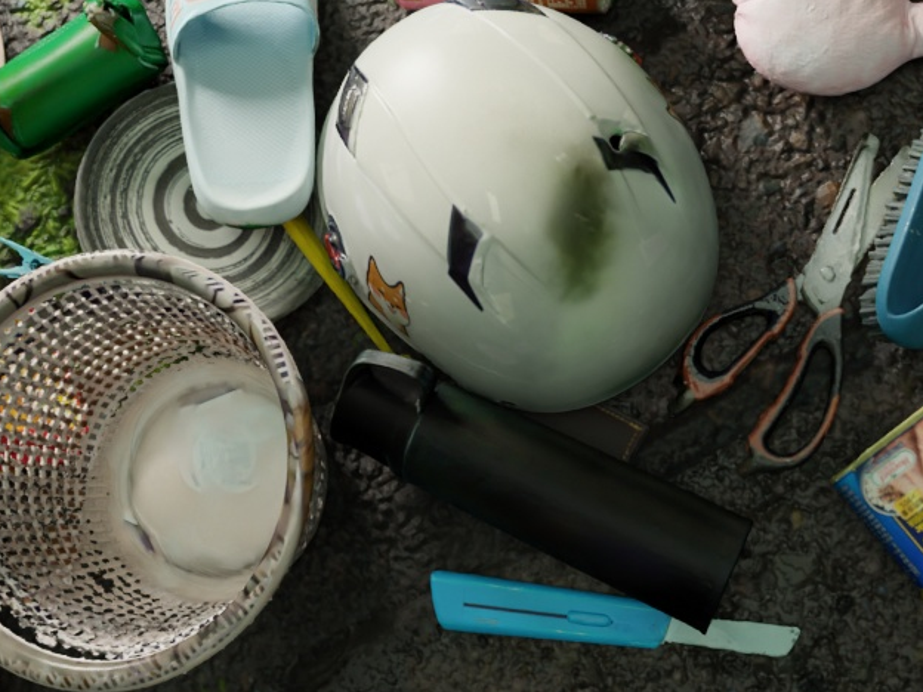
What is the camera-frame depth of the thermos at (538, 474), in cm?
77.6
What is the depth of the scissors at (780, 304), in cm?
82.5
